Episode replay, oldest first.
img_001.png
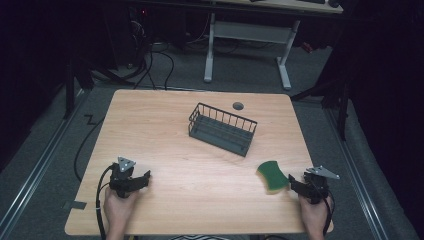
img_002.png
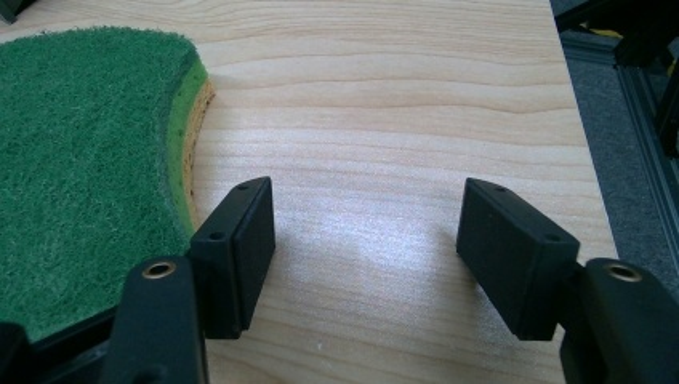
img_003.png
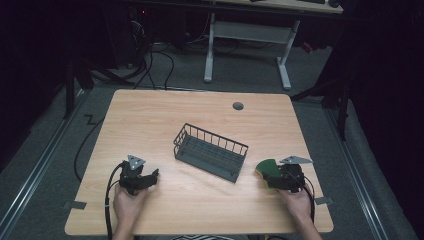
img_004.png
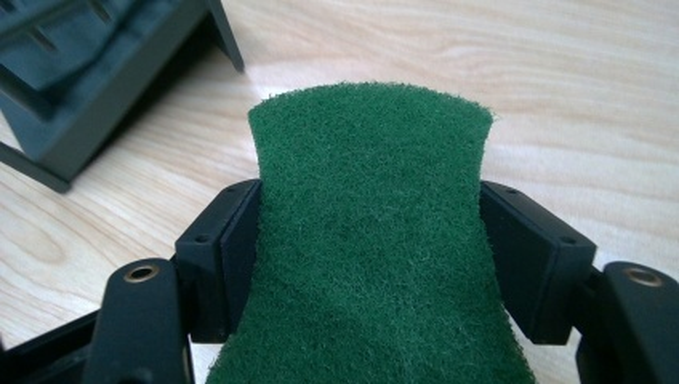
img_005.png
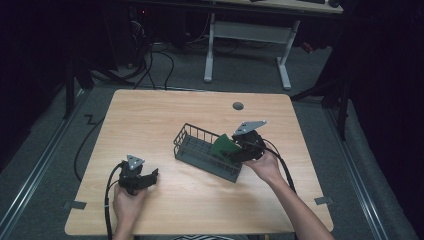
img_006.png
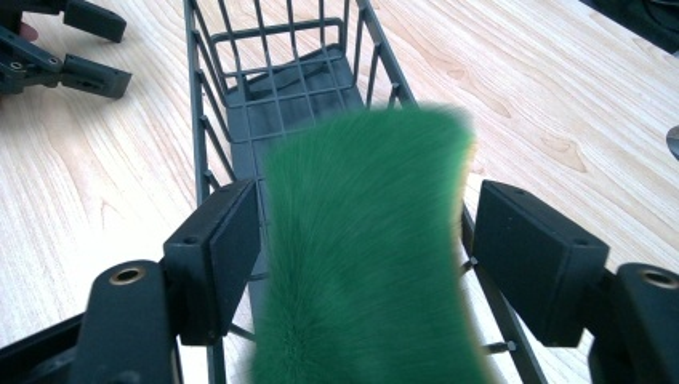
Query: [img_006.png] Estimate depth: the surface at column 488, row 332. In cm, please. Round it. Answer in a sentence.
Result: The distance from the camera to the surface at column 488, row 332 is 20 centimetres.
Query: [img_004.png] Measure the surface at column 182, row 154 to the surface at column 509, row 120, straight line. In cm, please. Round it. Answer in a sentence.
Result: The surface at column 182, row 154 and the surface at column 509, row 120 sit about 14 centimetres from each other.
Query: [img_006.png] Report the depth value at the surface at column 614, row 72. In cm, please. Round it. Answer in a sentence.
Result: The surface at column 614, row 72 lies at roughly 30 centimetres from the camera.
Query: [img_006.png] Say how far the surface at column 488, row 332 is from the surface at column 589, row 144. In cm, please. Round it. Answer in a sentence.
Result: The Euclidean distance from the surface at column 488, row 332 to the surface at column 589, row 144 measures 17 centimetres.
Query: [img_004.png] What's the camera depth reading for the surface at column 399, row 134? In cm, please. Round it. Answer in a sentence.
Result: Along the camera's viewing axis, the surface at column 399, row 134 is 10 centimetres out.
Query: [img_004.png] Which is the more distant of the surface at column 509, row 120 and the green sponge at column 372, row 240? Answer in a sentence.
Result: From the camera's viewpoint, the farther of the surface at column 509, row 120 and the green sponge at column 372, row 240 is the surface at column 509, row 120.
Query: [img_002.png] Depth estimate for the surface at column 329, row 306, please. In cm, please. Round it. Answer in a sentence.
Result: The z-distance from the camera to the surface at column 329, row 306 is 10 centimetres.
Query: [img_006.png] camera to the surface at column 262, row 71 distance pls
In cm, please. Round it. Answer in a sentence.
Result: The surface at column 262, row 71 has a depth from the camera of 23 centimetres.
